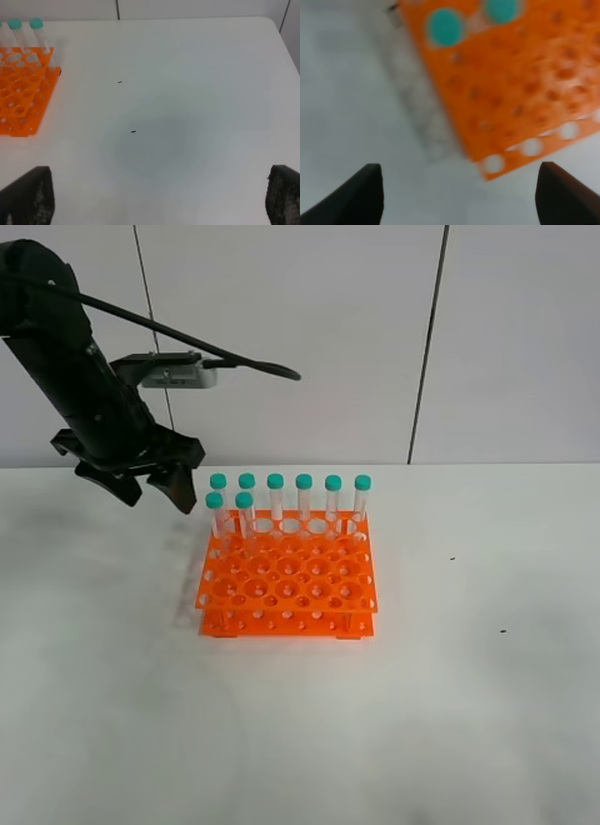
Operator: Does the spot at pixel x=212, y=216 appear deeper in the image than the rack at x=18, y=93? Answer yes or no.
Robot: No.
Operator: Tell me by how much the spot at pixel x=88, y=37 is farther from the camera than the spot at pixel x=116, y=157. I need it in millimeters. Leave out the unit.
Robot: 207
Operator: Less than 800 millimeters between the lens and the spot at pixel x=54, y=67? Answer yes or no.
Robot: Yes.
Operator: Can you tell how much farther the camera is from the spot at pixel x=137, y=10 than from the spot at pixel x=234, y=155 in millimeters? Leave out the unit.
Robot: 245
